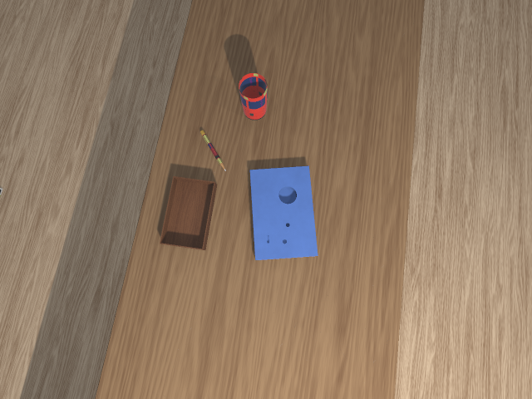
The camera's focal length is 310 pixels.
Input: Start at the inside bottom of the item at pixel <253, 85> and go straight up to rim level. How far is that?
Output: 9.7 centimeters
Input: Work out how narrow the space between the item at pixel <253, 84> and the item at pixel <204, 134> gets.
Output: 10.3 centimeters
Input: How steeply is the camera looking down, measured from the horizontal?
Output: 79 deg
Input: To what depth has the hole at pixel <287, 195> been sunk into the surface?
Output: 1.5 centimeters
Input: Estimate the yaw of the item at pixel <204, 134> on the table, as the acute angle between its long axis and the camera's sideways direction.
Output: 59 deg
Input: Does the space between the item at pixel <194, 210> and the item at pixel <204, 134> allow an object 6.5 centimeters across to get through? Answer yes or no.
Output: no
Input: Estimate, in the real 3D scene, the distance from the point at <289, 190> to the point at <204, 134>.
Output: 23.8 centimeters
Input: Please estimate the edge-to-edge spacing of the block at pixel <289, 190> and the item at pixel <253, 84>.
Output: 12.6 centimeters
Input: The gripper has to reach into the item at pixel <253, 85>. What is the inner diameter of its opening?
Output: 5.6 centimeters
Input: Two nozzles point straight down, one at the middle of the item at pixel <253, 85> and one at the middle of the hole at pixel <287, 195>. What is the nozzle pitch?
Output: 22.6 centimeters
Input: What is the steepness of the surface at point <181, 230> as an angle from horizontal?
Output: 0 deg
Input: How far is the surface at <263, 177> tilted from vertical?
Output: 90 deg
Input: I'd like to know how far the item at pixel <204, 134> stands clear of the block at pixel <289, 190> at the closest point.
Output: 5.5 centimeters
